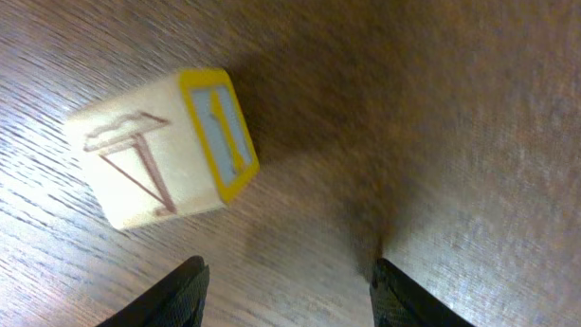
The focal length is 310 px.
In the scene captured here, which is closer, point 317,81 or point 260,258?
point 317,81

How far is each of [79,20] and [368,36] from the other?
8.4 centimetres

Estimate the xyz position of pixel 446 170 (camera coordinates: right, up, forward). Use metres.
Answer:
(0.043, -0.002, 0.084)

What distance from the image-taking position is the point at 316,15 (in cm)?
7.8

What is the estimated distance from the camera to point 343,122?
8.5 cm

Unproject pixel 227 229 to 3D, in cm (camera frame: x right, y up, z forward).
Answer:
(-2.1, -2.2, 10.2)

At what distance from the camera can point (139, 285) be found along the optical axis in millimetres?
117

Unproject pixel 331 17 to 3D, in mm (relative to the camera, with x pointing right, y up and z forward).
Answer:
(10, 37, 77)

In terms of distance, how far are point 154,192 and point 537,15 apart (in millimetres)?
95

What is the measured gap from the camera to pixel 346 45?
0.259ft

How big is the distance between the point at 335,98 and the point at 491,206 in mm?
52

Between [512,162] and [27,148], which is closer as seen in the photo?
[512,162]

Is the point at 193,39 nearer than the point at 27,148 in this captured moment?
Yes

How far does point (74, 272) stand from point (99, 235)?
2.4 centimetres

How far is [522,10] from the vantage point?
0.07 m

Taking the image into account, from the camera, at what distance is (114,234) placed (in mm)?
112

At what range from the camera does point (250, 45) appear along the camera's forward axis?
0.272 feet

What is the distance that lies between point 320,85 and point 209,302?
8.7cm

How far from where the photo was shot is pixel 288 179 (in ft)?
0.30

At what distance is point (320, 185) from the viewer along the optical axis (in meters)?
0.09
